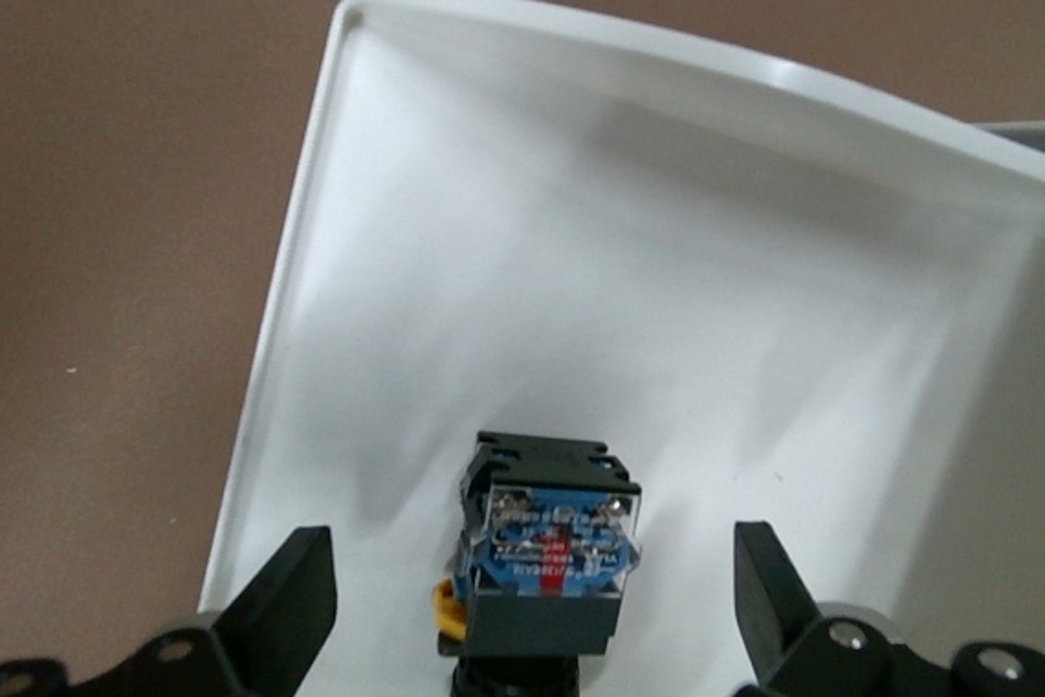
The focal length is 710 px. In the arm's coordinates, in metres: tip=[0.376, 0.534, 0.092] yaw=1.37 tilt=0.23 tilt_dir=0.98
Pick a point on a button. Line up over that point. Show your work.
Button: at (545, 547)
Spot straight below the gripper: (533, 538)
Error right in the image ≈ 0.001 m
Error up in the image ≈ 0.004 m
Image right, in the arm's axes = (cos(yaw), sin(yaw)) = (cos(1.37), sin(1.37)) = (0.199, 0.980)
Image up, in the arm's axes = (-sin(yaw), cos(yaw)) = (-0.980, 0.199)
Move = error right × image right + error up × image up = 0.001 × (0.199, 0.980) + 0.004 × (-0.980, 0.199) = (-0.004, 0.002) m
New position = tip + move = (0.376, 0.534) + (-0.004, 0.002) = (0.372, 0.536) m
Length of the move = √((-0.004)² + 0.002²) = 0.004 m
Lined up to begin with (within 0.02 m)? 0.004 < 0.02, so yes
